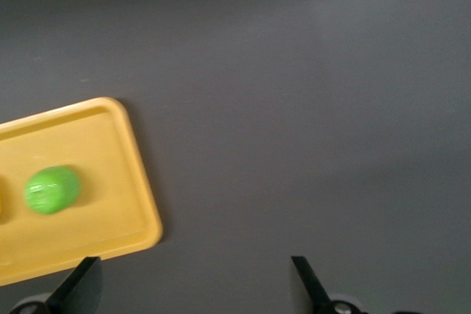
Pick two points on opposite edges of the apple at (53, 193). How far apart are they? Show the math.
Real span ≈ 6.9 cm
Opposite edges: (44, 170), (60, 210)
Span in pixels = √((60 − 44)² + (210 − 170)²) = 43 px
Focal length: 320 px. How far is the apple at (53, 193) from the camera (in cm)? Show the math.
Distance = focal length × real span ÷ span in pixels = 320 × 6.9 ÷ 43 = 51.3 cm
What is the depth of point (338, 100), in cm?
53.9
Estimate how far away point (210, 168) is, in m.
0.550
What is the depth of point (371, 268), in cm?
59.4
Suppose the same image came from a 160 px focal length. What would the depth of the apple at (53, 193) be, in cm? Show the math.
Distance = focal length × real span ÷ span in pixels = 160 × 6.9 ÷ 43 = 25.7 cm
